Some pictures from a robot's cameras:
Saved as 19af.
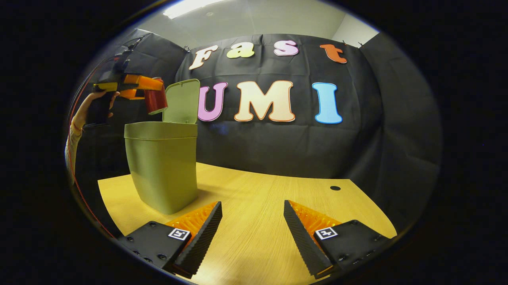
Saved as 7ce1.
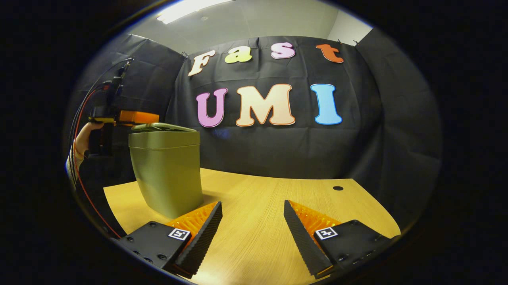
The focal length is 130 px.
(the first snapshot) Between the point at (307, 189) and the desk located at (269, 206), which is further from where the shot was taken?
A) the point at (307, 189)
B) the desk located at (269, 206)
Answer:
A
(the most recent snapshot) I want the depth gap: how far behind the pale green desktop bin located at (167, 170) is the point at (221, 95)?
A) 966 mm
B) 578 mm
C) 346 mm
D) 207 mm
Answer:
B
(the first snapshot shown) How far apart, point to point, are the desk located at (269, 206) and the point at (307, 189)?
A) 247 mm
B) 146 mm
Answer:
A
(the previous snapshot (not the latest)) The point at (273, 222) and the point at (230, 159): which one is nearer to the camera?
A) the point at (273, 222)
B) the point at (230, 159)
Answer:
A
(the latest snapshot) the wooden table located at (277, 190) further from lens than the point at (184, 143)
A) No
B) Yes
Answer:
B
